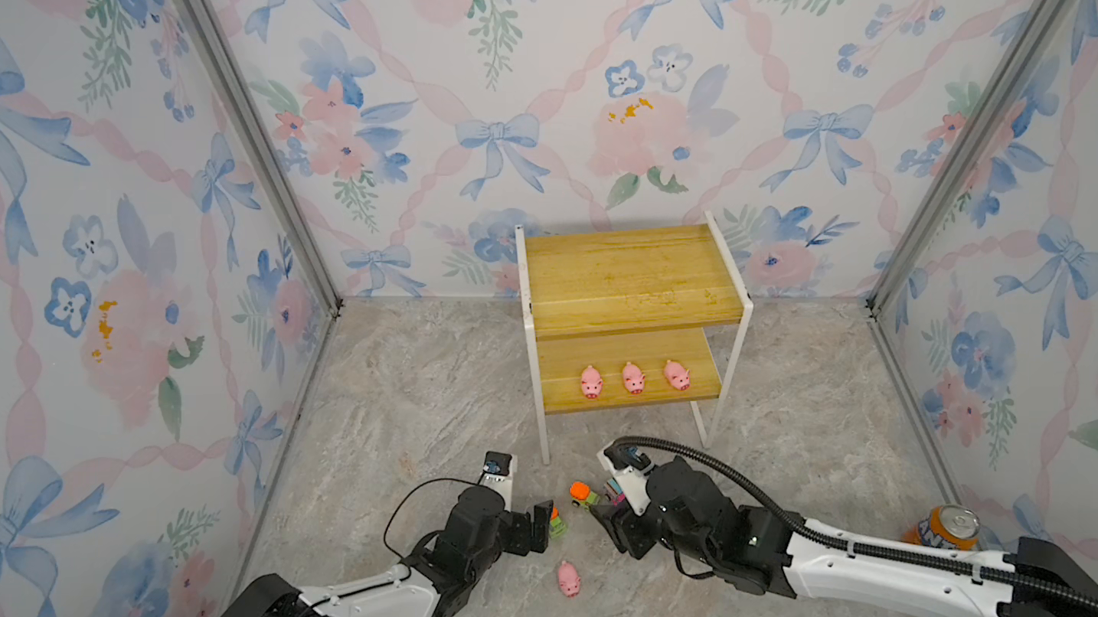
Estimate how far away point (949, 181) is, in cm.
99.7
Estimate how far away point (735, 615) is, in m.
0.833
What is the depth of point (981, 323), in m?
0.960
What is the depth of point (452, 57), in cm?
88.1
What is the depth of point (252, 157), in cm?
95.6
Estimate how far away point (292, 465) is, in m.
0.990
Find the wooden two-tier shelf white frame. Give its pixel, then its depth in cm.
(608, 301), 76.8 cm
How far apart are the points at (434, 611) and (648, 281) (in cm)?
49.2
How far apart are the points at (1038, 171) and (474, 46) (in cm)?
85.6
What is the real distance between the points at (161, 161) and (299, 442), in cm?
50.0
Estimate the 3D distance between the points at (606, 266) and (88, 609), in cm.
74.2
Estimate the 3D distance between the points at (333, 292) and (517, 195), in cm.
47.6
